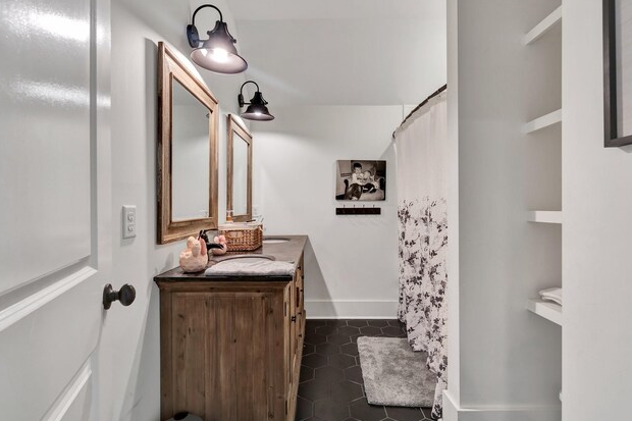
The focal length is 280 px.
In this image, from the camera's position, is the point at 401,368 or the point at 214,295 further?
the point at 401,368

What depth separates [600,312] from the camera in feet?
2.54

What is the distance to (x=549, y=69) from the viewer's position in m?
1.41

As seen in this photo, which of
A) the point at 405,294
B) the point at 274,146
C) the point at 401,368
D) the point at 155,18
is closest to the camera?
the point at 155,18

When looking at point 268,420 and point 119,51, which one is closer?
point 119,51

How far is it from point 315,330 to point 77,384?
2.47 meters

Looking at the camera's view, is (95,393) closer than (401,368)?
Yes

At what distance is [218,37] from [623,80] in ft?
5.02

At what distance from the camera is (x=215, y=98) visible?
6.48 feet

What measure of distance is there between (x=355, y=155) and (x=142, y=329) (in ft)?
8.44

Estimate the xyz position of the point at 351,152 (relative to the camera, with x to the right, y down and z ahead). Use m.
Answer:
(0.40, -0.66, 3.18)

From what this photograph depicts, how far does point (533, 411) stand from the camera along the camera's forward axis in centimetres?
141

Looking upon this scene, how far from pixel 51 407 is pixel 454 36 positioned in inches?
75.2

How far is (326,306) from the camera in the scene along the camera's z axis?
315 centimetres

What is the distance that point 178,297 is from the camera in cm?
130

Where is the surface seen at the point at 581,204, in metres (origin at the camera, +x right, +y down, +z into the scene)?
(0.79, -0.02, 0.84)

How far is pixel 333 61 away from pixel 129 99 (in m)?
2.30

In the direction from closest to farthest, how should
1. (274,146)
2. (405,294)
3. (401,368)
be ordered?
1. (401,368)
2. (405,294)
3. (274,146)

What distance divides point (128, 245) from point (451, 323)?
1557mm

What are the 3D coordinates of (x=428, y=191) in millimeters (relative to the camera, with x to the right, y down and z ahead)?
(870, -150, 2177)

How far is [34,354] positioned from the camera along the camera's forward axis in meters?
0.42

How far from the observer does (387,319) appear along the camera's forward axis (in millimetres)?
3104

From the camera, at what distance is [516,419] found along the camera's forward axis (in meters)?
1.40
